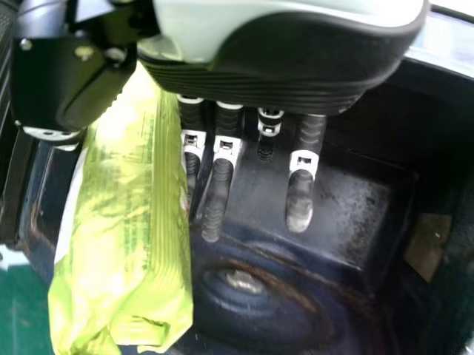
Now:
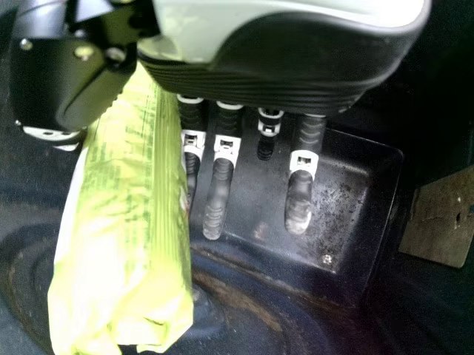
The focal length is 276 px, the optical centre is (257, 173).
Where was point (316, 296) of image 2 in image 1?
[343, 287]
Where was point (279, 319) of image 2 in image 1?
[315, 303]
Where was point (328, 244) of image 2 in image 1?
[355, 246]
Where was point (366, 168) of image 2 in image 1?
[387, 185]
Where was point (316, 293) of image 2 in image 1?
[344, 284]
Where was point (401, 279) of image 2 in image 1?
[402, 281]
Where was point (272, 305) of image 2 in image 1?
[310, 293]
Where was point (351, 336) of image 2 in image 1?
[365, 319]
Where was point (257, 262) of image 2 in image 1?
[299, 258]
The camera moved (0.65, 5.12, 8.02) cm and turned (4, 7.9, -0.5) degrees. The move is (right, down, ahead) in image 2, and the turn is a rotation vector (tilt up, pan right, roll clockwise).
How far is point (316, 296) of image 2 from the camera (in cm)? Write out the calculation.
Match in image 1: (343, 287)
Lens distortion: too large to triangulate
Depth ≈ 27.1 cm
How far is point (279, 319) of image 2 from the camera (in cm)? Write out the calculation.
Match in image 1: (315, 303)
Lens distortion: too large to triangulate
Depth ≈ 20.8 cm
